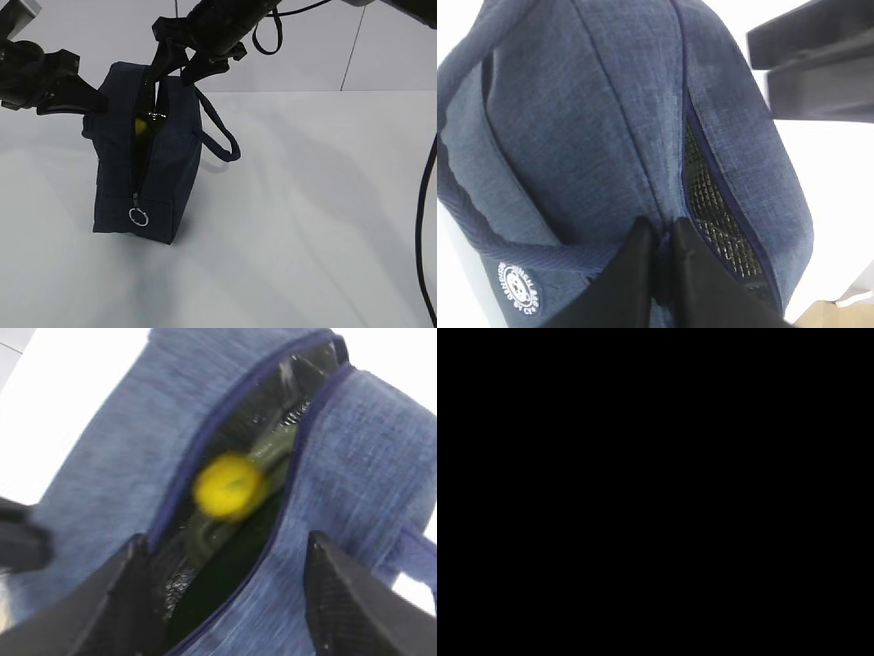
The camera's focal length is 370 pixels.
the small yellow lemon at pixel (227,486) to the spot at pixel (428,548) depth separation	3 cm.
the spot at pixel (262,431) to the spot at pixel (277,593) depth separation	3 cm.
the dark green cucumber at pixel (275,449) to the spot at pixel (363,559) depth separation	3 cm.
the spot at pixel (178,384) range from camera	14 cm.
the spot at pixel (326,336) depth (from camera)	15 cm.
